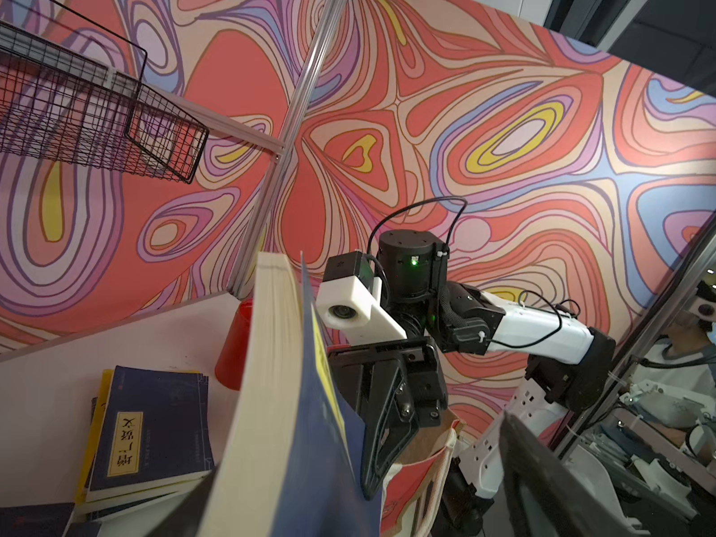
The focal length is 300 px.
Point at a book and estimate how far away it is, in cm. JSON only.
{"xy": [152, 452], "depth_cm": 41.2}
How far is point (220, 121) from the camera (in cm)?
66.1
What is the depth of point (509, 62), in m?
0.701
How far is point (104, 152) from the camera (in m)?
0.511
